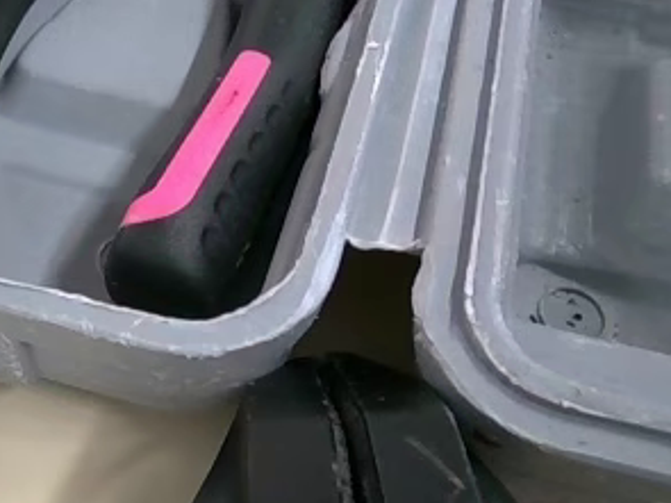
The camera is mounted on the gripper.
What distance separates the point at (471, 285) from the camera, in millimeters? The point at (471, 285) sits about 79 mm away.
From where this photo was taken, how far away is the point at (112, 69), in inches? 4.2 in.
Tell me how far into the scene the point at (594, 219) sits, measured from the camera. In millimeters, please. About 111 mm.
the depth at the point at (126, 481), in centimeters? Around 9.3 cm.
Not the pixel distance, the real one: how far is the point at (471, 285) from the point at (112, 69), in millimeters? Estimated: 54 mm.
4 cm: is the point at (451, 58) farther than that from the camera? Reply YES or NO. YES.
